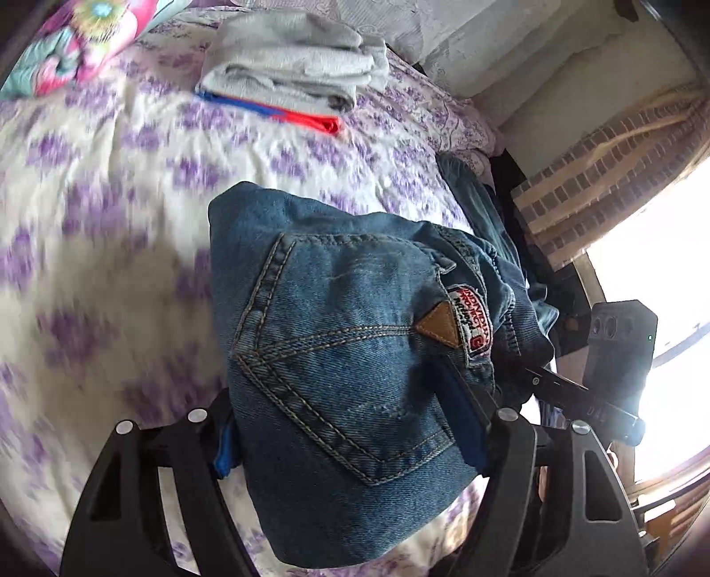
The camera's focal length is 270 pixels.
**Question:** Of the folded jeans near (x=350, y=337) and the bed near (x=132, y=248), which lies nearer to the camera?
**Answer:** folded jeans

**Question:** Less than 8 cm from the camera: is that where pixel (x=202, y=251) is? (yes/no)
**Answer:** no

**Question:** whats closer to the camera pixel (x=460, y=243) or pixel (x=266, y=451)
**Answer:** pixel (x=266, y=451)

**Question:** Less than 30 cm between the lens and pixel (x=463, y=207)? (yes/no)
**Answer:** no

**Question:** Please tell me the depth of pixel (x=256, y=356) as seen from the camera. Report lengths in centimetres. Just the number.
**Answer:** 8.7

